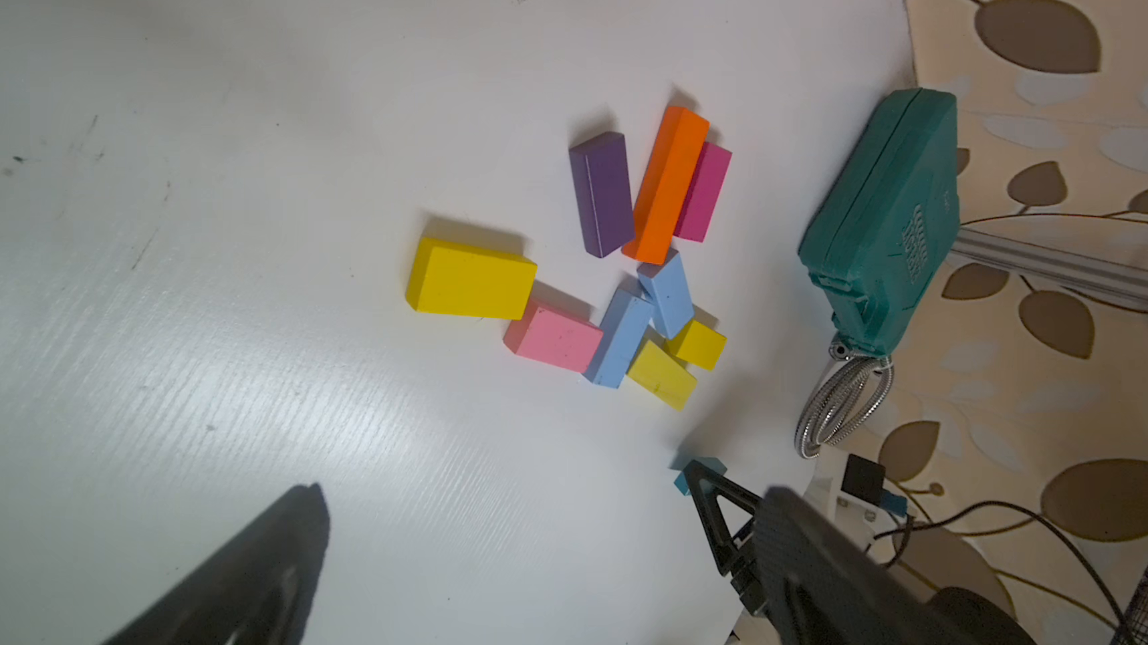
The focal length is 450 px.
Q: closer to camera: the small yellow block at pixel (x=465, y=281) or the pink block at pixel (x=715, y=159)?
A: The small yellow block sits closer.
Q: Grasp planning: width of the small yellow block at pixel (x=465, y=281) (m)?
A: 0.031 metres or so.
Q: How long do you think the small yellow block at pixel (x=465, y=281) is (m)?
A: It comes to about 0.061 metres.
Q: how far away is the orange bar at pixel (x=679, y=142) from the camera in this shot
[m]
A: Its depth is about 0.266 metres.
